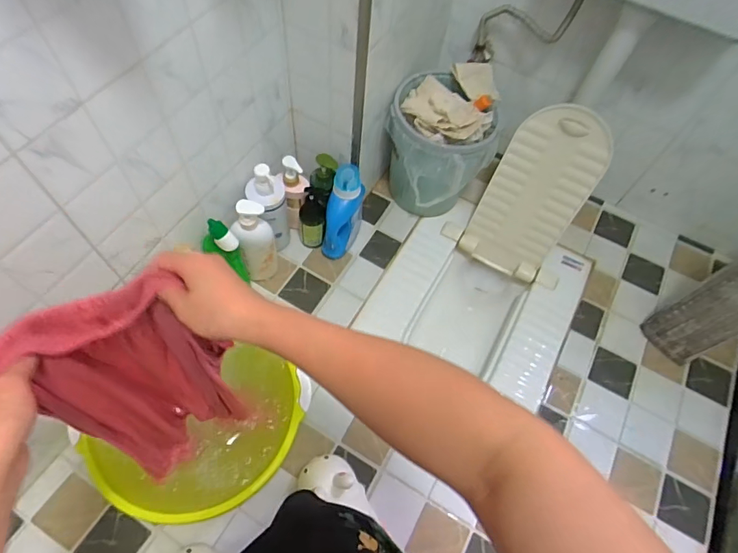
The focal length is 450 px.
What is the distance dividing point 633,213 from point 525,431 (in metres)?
1.26

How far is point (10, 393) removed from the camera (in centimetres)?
34.3

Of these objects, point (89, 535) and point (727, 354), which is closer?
point (89, 535)

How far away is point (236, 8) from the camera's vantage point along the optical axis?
710 millimetres

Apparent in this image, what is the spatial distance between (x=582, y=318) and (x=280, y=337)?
0.97 meters

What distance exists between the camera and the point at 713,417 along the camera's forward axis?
1003mm

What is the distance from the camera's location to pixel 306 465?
2.807ft

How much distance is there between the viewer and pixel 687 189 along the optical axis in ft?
3.97

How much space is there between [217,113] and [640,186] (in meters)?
1.12

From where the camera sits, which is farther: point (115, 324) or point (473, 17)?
point (473, 17)

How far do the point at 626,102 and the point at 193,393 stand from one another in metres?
1.16

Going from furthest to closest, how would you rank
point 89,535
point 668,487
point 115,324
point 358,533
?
1. point 668,487
2. point 89,535
3. point 358,533
4. point 115,324

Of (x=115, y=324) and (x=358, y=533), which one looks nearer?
(x=115, y=324)

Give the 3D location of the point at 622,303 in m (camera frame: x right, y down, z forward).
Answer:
(0.667, 0.071, 1.195)

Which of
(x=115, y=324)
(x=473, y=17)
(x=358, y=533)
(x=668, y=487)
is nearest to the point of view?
(x=115, y=324)

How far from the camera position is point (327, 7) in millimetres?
764

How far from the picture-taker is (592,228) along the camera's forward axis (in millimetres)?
1259

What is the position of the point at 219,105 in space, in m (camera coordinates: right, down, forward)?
(-0.260, -0.298, 0.776)

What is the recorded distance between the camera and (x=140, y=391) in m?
0.59

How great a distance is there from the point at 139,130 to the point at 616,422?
1.06 metres

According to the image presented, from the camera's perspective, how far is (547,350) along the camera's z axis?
107.0 cm

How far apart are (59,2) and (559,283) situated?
3.610 ft

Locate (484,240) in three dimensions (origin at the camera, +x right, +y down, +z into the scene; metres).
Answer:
(0.307, -0.096, 1.200)
